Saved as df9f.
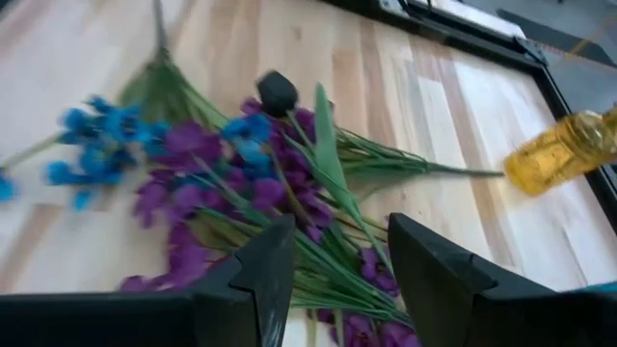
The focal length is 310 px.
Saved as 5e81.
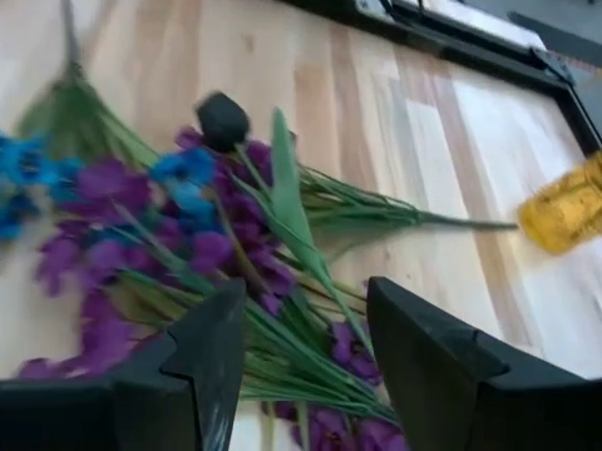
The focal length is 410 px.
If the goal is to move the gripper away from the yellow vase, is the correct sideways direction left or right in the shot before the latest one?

left

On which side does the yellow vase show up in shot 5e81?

right

